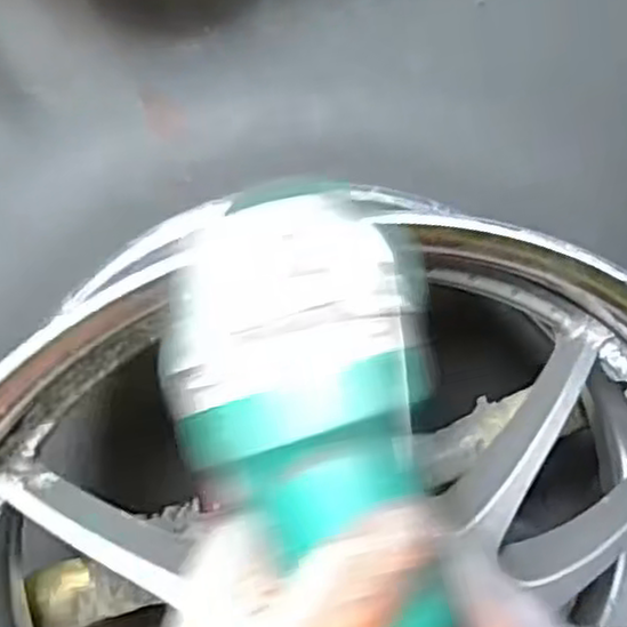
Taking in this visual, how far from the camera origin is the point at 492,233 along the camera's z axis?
0.36m

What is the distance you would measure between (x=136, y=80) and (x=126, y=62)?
17 mm

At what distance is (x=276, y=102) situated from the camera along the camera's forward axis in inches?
22.73

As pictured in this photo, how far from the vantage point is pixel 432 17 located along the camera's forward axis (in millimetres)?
543

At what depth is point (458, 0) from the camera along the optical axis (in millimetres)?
537

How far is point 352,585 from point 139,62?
391mm

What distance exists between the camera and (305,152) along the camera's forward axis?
62.3 cm

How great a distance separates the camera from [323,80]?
0.57 m

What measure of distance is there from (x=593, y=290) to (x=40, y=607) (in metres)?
0.44

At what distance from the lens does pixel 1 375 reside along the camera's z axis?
13.84 inches

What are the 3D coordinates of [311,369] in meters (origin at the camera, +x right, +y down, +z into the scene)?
(0.000, 0.017, 0.268)

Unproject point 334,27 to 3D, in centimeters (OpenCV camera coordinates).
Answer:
(1.4, -19.3, 53.3)

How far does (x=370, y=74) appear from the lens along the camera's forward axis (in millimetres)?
575

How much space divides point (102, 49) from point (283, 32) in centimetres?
11.4

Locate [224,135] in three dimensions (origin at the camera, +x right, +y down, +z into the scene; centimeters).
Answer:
(-6.4, -13.1, 59.4)

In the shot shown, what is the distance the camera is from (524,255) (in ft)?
1.21

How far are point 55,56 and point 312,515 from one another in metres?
0.35
